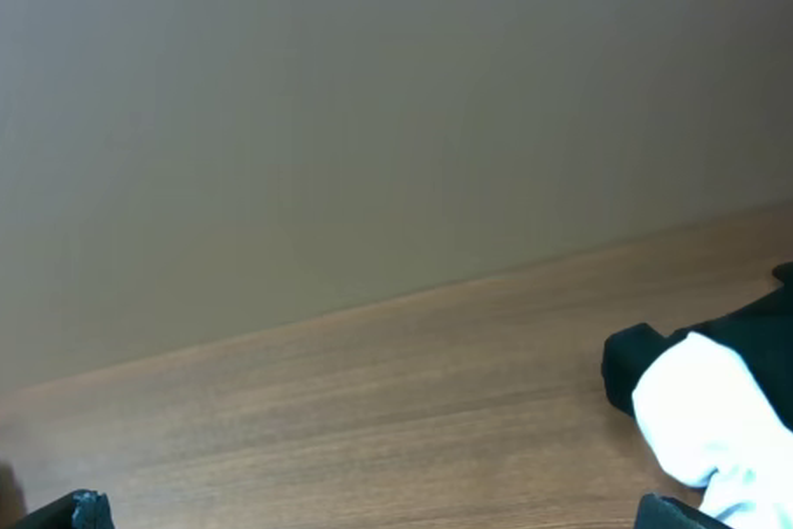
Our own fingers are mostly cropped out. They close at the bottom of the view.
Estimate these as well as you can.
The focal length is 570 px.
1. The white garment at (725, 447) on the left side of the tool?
No
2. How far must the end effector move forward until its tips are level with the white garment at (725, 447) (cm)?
15.9
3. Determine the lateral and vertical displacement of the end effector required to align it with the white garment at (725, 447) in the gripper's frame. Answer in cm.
right 17.6; down 10.9
